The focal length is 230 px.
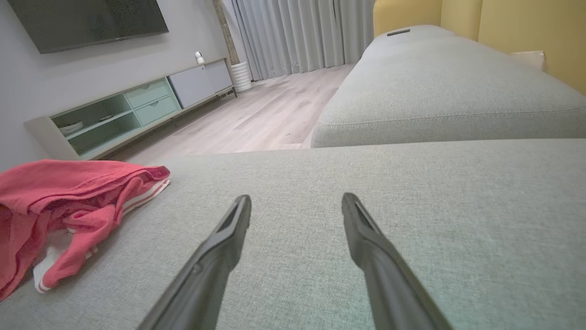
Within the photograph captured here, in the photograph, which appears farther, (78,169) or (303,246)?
(78,169)

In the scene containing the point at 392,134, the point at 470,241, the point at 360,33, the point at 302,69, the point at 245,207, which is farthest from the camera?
the point at 302,69

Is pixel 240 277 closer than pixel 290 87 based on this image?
Yes

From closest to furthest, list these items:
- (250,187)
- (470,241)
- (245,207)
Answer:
(245,207) < (470,241) < (250,187)

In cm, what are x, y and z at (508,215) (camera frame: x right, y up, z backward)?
(16.0, -2.3, -16.2)

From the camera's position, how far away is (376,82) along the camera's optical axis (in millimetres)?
623

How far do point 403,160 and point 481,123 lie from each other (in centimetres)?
28.5

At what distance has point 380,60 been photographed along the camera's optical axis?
870 mm

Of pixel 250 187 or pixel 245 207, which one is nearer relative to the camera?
pixel 245 207

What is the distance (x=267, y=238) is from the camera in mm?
201

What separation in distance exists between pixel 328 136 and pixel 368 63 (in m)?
0.575

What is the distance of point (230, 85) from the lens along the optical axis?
2.903 meters

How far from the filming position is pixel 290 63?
362.1cm

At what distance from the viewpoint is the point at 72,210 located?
0.255m

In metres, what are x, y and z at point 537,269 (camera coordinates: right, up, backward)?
(0.145, -0.051, -0.126)

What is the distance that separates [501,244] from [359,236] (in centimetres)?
13.1

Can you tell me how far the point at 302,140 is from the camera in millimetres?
1343

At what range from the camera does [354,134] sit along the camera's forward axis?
51.4 centimetres

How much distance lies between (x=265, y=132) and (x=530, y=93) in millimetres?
1377

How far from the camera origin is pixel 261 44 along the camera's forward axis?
11.824 ft

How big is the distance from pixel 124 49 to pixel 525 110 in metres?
2.844

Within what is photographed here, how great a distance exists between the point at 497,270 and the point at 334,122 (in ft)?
1.499

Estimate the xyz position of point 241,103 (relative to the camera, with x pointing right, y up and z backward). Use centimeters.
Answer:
(-61.2, 94.1, -264.0)
